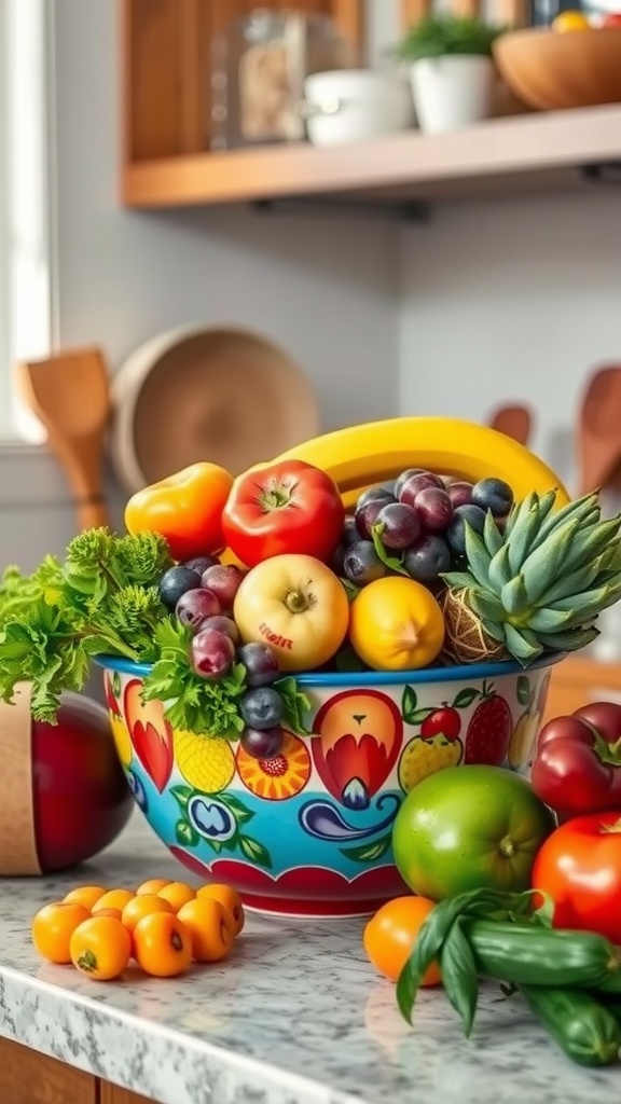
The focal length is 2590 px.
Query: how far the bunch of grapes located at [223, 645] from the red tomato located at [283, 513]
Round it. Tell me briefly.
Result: Just about 0.1 meters.
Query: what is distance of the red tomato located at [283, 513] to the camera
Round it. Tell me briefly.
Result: It's 1.6 meters away.
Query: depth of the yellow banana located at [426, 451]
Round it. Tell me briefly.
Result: 1.7 meters, roughly.
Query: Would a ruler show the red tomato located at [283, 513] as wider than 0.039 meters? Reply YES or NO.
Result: YES
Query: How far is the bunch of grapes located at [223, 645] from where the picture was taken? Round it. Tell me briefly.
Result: Estimated at 1.5 meters.
